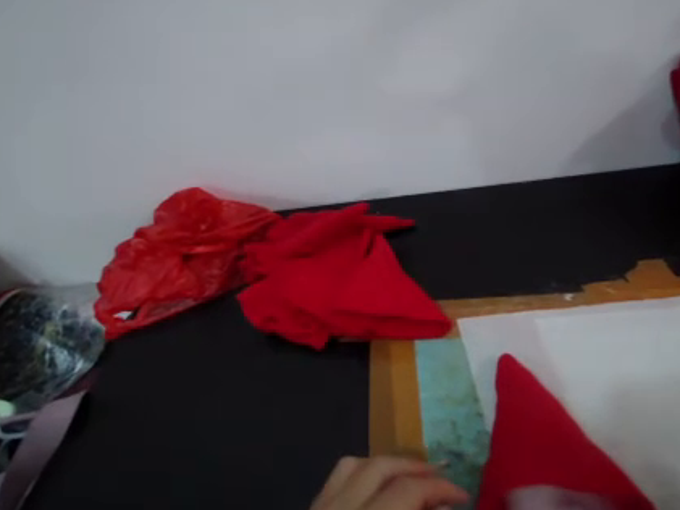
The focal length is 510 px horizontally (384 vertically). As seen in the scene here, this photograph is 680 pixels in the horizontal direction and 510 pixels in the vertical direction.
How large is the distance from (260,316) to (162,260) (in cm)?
19.2

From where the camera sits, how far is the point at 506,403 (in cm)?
40.3

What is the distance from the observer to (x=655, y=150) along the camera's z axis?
62.6 centimetres

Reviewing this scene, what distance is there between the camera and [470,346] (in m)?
0.477

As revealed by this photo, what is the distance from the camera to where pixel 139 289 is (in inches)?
24.31

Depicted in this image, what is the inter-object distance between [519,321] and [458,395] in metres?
0.110

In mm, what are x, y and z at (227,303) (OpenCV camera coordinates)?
(-127, 70, 588)

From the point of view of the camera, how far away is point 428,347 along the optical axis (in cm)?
48.9

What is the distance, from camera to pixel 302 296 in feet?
1.673

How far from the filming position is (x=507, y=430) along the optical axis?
37.8cm

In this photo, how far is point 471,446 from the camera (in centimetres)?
41.1

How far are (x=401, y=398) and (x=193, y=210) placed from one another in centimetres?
38.4

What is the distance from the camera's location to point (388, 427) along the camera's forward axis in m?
0.437

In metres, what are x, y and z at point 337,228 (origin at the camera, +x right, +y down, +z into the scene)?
(-0.004, -0.043, 0.590)

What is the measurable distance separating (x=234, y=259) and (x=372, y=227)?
175mm

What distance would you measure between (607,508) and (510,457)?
0.199 ft

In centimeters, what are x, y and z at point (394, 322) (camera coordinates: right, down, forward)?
(4.8, 7.8, 47.2)

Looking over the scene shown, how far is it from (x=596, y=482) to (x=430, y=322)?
0.624 ft
